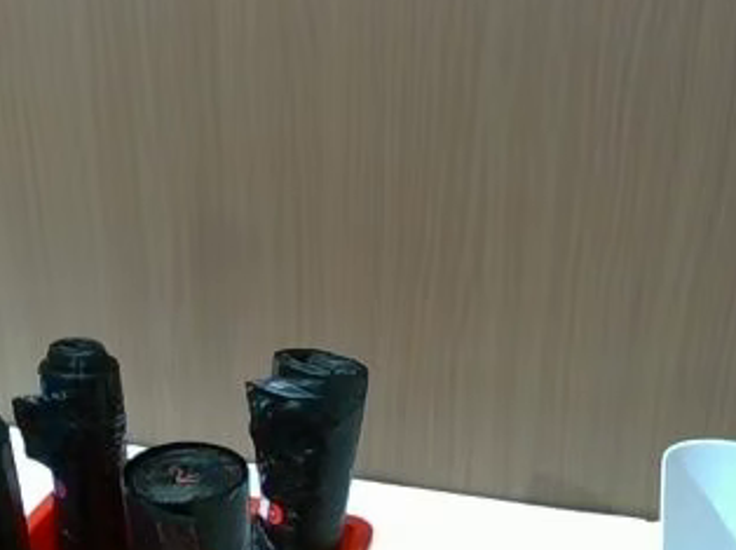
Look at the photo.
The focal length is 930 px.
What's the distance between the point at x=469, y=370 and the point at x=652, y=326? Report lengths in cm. 11.7
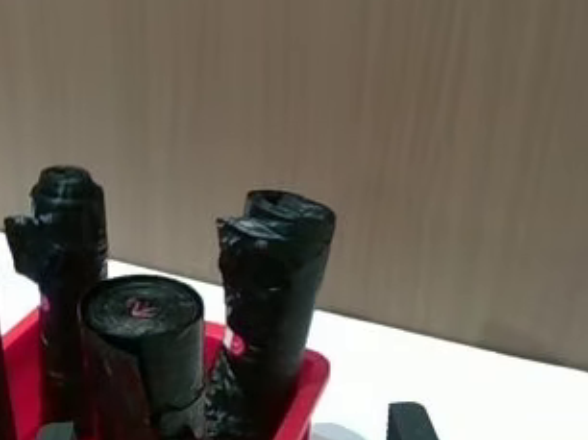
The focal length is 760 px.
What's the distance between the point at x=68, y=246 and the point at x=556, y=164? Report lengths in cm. 31.4
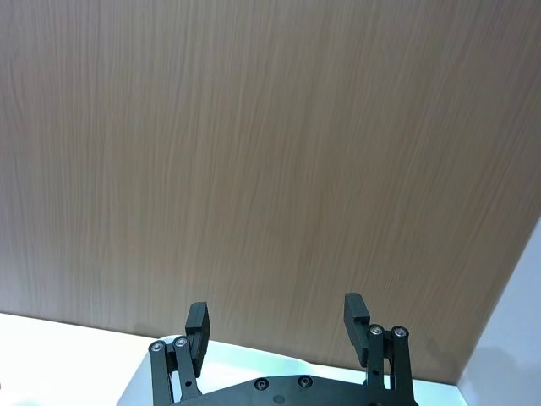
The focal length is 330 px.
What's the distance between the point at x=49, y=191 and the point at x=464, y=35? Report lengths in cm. 53.6
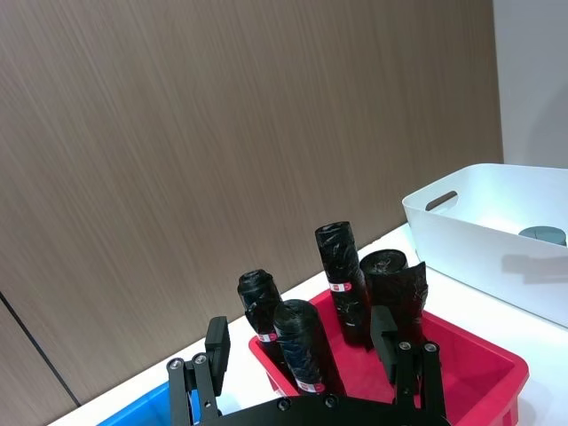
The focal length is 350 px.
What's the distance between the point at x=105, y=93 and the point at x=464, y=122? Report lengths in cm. 71.0
